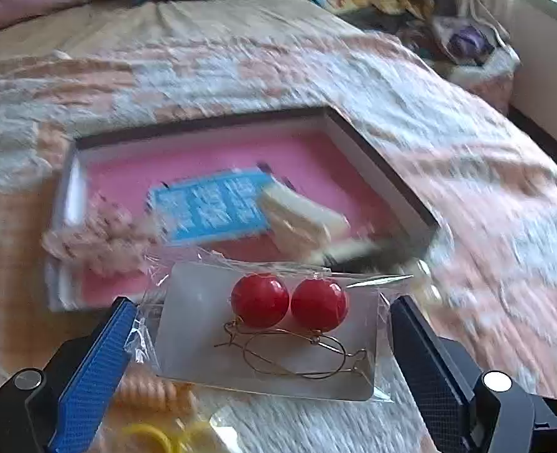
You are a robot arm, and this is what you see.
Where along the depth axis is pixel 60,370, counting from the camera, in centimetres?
7.4 centimetres.
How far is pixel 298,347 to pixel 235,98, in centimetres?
46.5 centimetres.
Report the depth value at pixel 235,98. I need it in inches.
20.3 inches.
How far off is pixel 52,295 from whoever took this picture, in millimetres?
223 millimetres.
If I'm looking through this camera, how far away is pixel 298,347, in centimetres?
11.0 centimetres.
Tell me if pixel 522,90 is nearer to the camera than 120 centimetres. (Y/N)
N.
